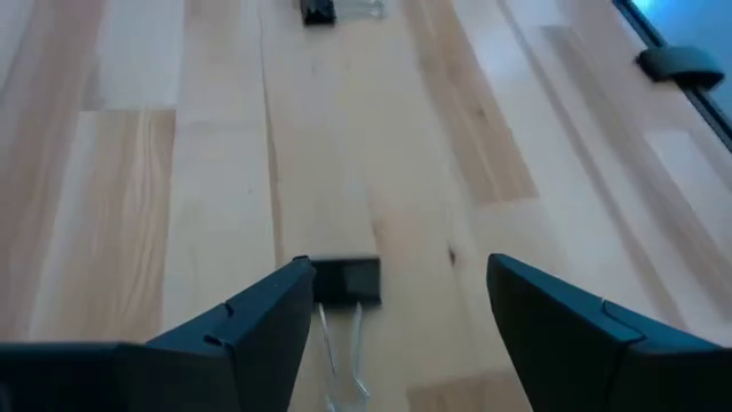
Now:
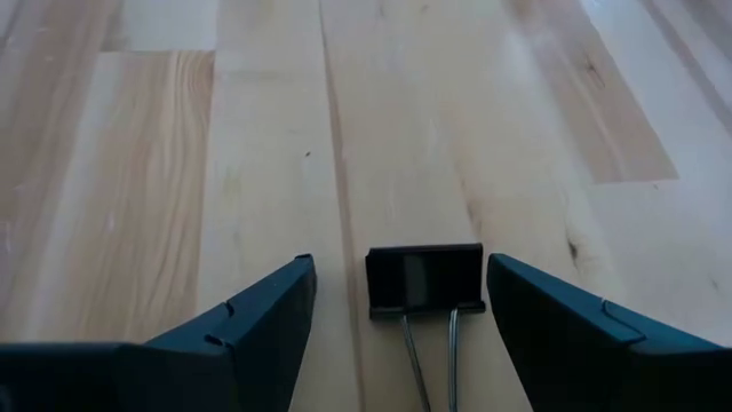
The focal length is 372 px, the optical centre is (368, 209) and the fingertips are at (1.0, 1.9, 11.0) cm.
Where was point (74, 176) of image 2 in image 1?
[63, 213]
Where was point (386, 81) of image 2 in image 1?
[314, 130]
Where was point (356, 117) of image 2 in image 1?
[289, 159]
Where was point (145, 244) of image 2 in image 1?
[122, 263]
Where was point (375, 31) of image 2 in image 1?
[308, 88]
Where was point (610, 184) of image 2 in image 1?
[487, 205]
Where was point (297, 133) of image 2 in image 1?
[241, 173]
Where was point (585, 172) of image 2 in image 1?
[467, 195]
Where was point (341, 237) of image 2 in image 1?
[274, 253]
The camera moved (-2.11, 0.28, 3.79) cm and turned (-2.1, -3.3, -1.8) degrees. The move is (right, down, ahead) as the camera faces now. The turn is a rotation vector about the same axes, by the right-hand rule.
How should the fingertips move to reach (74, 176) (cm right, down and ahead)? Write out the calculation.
In image 1: (63, 213)
Lens distortion: small
Corrected for the turn = (63, 213) rotated by (2.1, 3.3, 1.8) degrees = (97, 191)
Disparity in x = 97 - 74 = 23 px
Pixels from centre = 97 - 368 = -271 px
Depth = (focal length * move right - pixels from centre * move ahead) / disparity = (372 * (-2.11) - (-271) * 3.79) / 23 = (-784.92 - (-1027.09)) / 23 = 242.17 / 23 = 10.5 cm
Right of the camera = (x - centre x) * depth / focal length = (74 - 368) * 10.5 / 372 = -8.3 cm
Down from the camera = (y - centre y) * depth / focal length = (176 - 209) * 10.5 / 372 = -0.9 cm
From the fingertips = (right, down, depth) - fingertips = (-8.3, -0.9, 10.5) - (1.0, 1.9, 11.0) = (-9.3, -2.8, -0.5) cm
If I closed now, would that point be between the fingertips? no
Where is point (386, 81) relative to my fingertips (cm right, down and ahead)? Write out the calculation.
In image 1: (314, 130)
Lens distortion: small
Corrected for the turn = (314, 130) rotated by (2.1, 3.3, 1.8) degrees = (338, 115)
Disparity in x = 338 - 386 = -48 px
Pixels from centre = 338 - 368 = -30 px
Depth = (focal length * move right - pixels from centre * move ahead) / disparity = (372 * (-2.11) - (-30) * 3.79) / (-48) = (-784.92 - (-113.7)) / (-48) = -671.22 / (-48) = 14.0 cm
Right of the camera = (x - centre x) * depth / focal length = (386 - 368) * 14.0 / 372 = 0.7 cm
Down from the camera = (y - centre y) * depth / focal length = (81 - 209) * 14.0 / 372 = -4.8 cm
From the fingertips = (right, down, depth) - fingertips = (0.7, -4.8, 14.0) - (1.0, 1.9, 11.0) = (-0.3, -6.7, 3.0) cm
If I closed now, would that point be between the fingertips? no
